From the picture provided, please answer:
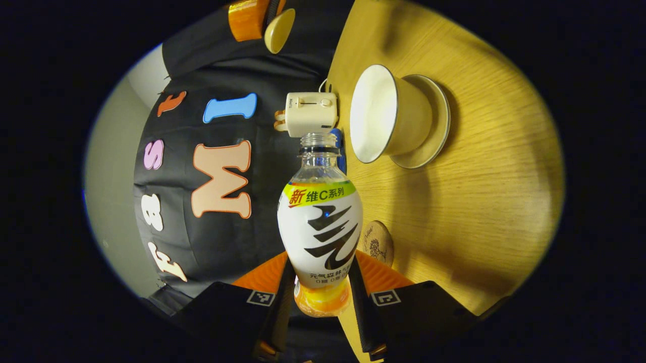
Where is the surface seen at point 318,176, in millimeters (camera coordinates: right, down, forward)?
(-2, -5, 87)

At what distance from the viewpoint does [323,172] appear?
3.51 inches

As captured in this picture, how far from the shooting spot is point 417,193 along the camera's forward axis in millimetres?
124

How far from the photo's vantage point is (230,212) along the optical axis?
58.1cm

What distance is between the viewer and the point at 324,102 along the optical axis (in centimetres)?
34.1

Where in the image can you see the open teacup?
(388, 118)

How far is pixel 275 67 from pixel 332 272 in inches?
33.90

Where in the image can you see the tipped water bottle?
(320,221)

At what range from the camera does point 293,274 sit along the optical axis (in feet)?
0.333

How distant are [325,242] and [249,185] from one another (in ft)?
2.002

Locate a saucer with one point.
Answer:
[439, 125]

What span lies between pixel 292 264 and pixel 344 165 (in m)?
0.257

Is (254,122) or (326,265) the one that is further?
(254,122)

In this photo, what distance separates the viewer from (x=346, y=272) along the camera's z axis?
0.099 metres

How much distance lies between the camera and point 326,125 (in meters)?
0.380

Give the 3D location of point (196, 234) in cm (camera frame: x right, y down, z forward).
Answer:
(-57.3, 26.1, 53.3)

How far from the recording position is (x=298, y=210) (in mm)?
79

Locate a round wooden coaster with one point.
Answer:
[377,241]

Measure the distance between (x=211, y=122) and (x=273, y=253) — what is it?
0.745 meters

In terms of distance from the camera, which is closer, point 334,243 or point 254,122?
point 334,243
